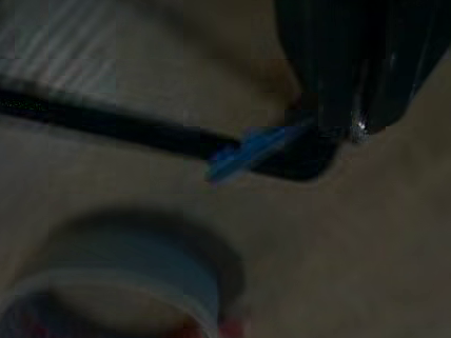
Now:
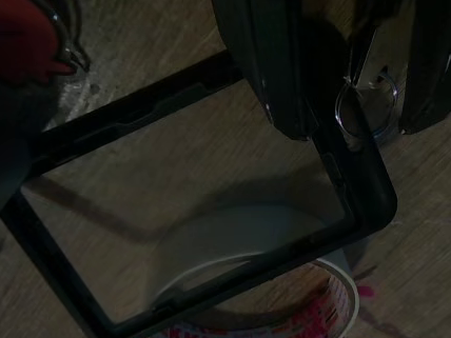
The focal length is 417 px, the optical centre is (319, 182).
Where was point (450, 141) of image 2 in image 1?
[331, 212]
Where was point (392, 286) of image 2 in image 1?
[272, 331]
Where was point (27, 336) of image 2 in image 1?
out of view
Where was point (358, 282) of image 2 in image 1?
[237, 320]
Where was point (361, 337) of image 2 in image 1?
out of view
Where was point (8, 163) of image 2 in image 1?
out of view
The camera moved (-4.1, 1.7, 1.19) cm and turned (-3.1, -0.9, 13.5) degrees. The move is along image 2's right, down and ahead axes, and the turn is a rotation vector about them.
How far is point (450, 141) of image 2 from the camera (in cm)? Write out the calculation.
Match in image 1: (331, 212)
Lens distortion: small
Without the rotation = (331, 212) rotated by (3.1, 0.9, -13.5) degrees = (341, 185)
Shift in x = 341 - 450 = -109 px
Pixels from centre = 341 - 319 = 22 px
Depth = (focal length * move right - pixels from centre * move ahead) / shift = (417 * (-4.1) - 22 * 1.19) / (-109) = (-1709.7 - 26.18) / (-109) = -1735.88 / (-109) = 15.9 cm
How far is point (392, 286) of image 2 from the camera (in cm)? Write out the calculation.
Match in image 1: (272, 331)
Lens distortion: small
Without the rotation = (272, 331) rotated by (3.1, 0.9, -13.5) degrees = (312, 312)
Shift in x = 312 - 392 = -80 px
Pixels from centre = 312 - 319 = -7 px
Depth = (focal length * move right - pixels from centre * move ahead) / shift = (417 * (-4.1) - (-7) * 1.19) / (-80) = (-1709.7 - (-8.33)) / (-80) = -1701.37 / (-80) = 21.3 cm
